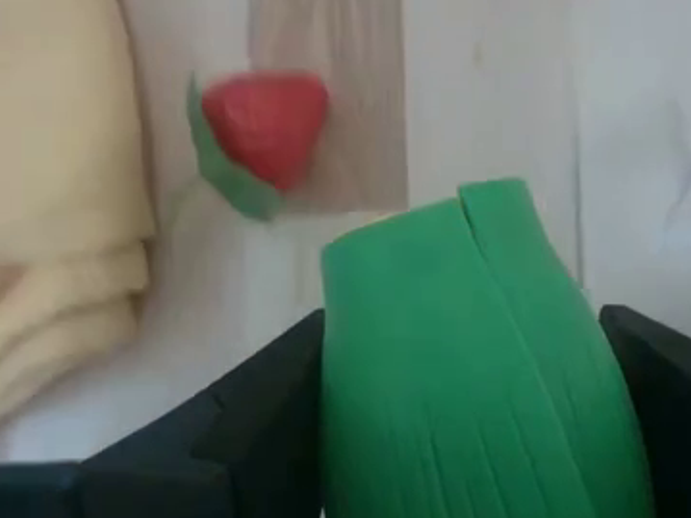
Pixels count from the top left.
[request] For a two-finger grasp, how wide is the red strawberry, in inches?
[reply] 1.1 in.
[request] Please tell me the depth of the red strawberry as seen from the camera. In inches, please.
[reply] 5.9 in.
